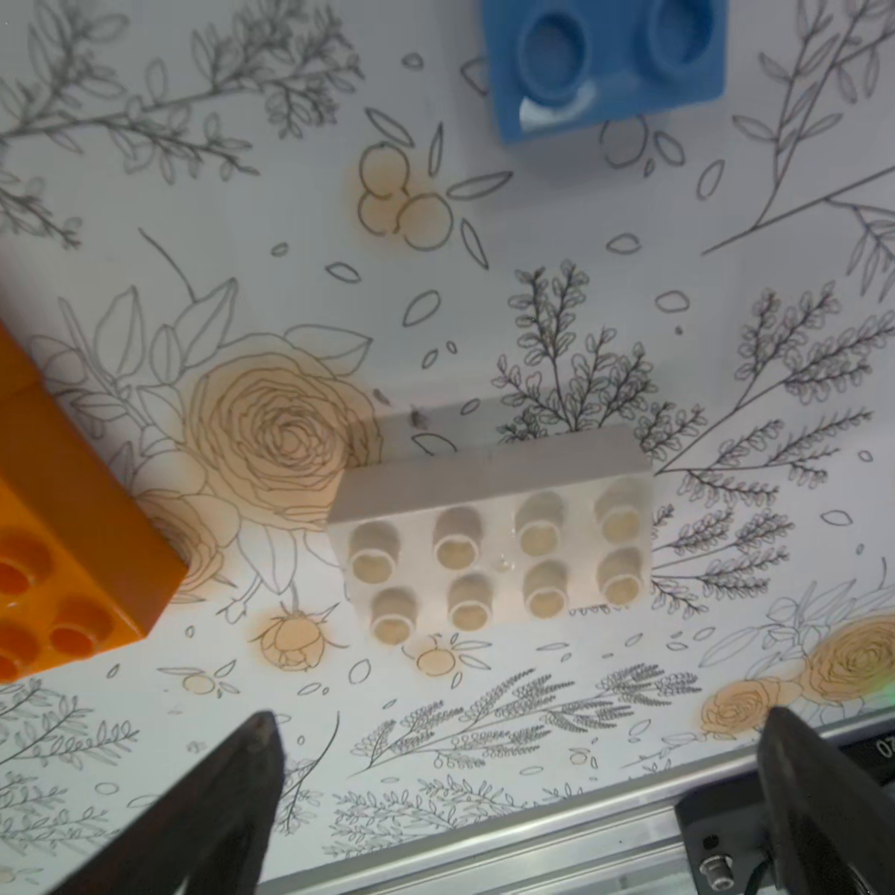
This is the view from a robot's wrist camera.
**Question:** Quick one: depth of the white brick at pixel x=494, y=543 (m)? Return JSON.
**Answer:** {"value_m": 0.099}

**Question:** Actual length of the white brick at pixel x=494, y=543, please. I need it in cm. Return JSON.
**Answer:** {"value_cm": 6.1}

